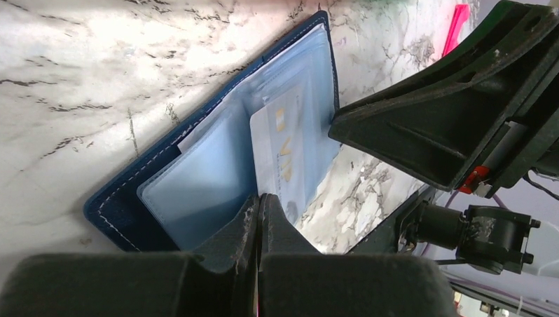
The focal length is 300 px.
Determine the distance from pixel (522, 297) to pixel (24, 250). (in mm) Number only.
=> 882
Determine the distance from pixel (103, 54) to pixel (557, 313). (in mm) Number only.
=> 897
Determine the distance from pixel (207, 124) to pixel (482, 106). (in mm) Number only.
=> 142
